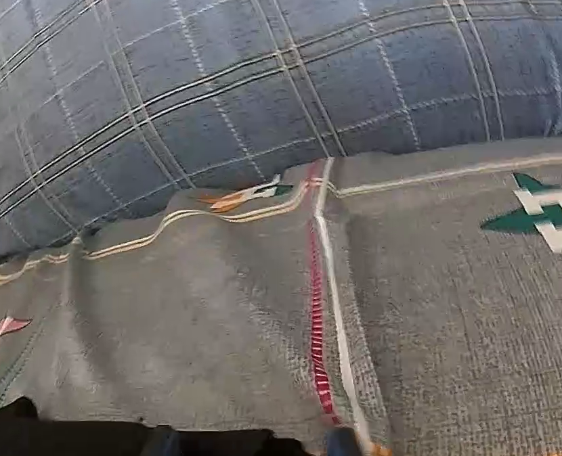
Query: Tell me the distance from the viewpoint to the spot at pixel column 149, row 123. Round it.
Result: That's 40 centimeters.
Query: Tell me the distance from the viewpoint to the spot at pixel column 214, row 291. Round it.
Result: That's 22 centimeters.
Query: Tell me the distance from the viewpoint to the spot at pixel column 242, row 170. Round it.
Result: That's 41 centimeters.
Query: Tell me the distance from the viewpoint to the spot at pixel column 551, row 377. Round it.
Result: That's 12 centimeters.
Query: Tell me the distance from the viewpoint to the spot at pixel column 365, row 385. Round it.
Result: That's 14 centimeters.
